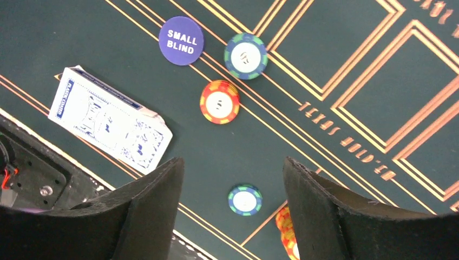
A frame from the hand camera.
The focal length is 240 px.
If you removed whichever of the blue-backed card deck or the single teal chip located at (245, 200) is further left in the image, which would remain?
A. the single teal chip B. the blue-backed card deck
A. the single teal chip
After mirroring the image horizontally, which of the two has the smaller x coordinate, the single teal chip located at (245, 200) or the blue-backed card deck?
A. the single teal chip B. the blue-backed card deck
A. the single teal chip
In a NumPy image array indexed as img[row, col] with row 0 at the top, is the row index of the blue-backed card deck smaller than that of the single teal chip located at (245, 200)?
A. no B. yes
B. yes
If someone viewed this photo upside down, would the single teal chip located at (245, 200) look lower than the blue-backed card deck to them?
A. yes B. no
B. no
